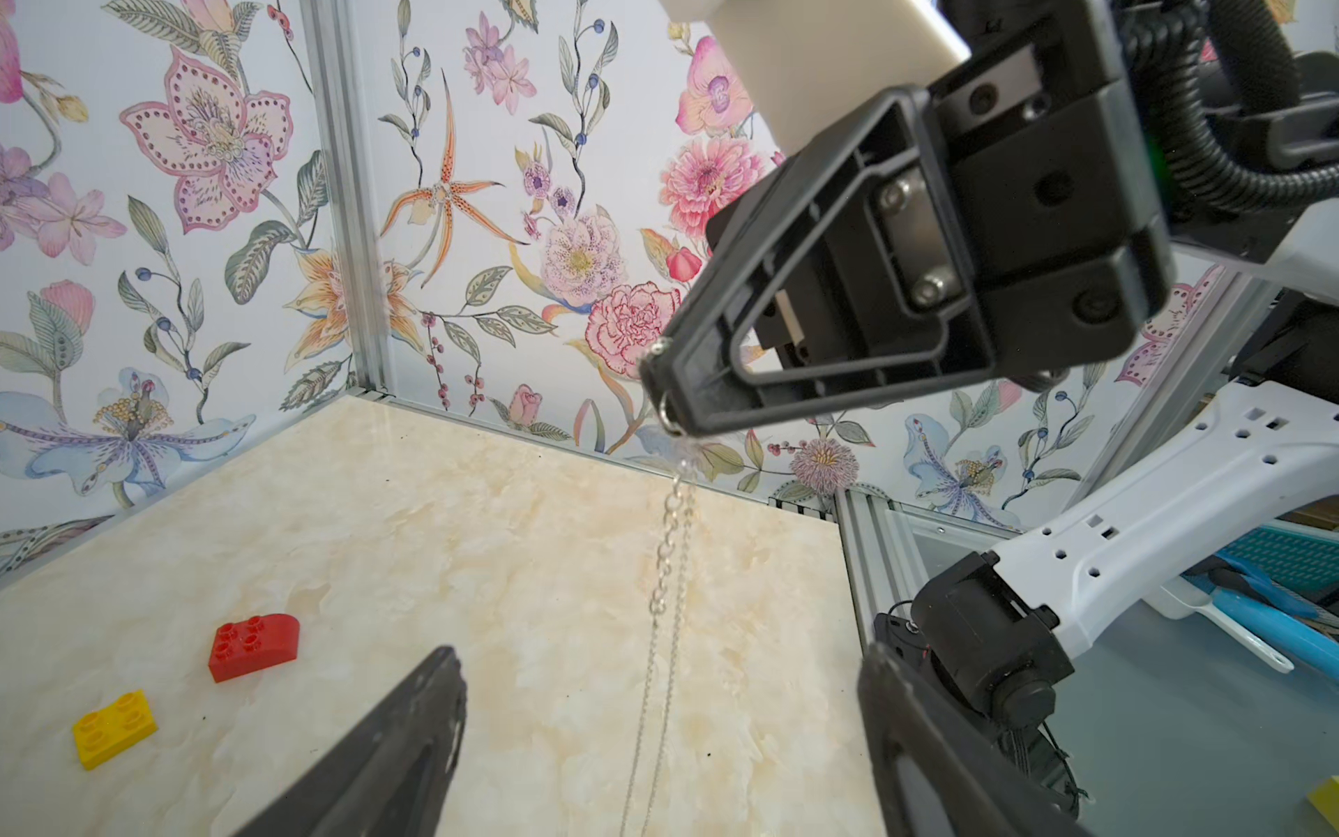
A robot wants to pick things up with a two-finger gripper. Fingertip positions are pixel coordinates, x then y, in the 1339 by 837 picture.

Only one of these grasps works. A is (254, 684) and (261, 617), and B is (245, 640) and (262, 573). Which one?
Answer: A

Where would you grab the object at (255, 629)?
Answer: [[199, 709], [305, 601]]

